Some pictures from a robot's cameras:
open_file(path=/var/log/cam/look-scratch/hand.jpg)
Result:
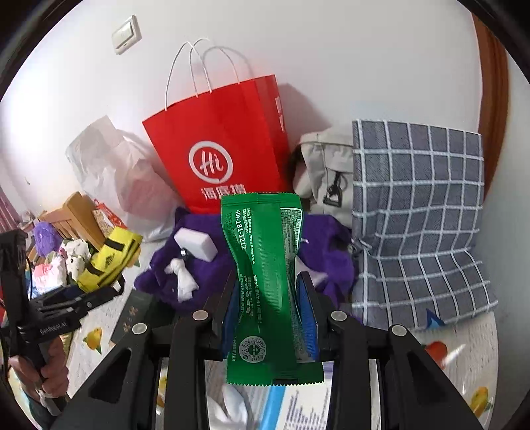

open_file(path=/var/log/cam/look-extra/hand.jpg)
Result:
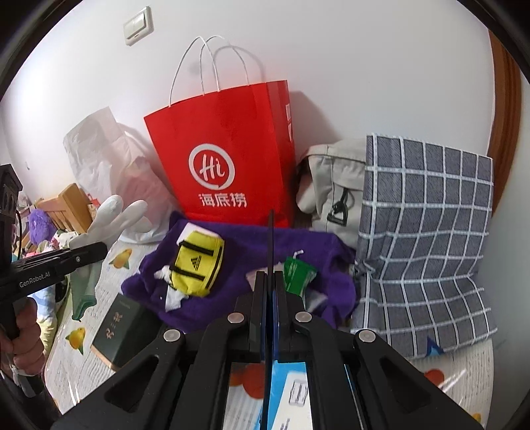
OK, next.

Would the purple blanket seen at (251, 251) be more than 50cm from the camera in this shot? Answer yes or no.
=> No.
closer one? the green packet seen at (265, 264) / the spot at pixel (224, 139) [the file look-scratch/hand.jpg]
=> The green packet seen at (265, 264).
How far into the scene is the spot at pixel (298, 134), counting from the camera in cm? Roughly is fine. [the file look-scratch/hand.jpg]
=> 39cm.
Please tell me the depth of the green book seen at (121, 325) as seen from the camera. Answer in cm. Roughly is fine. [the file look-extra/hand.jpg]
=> 22cm.
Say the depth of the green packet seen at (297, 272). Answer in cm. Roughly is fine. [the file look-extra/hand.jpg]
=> 30cm.
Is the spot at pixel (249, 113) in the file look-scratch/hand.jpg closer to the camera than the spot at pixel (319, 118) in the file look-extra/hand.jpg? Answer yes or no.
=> Yes.
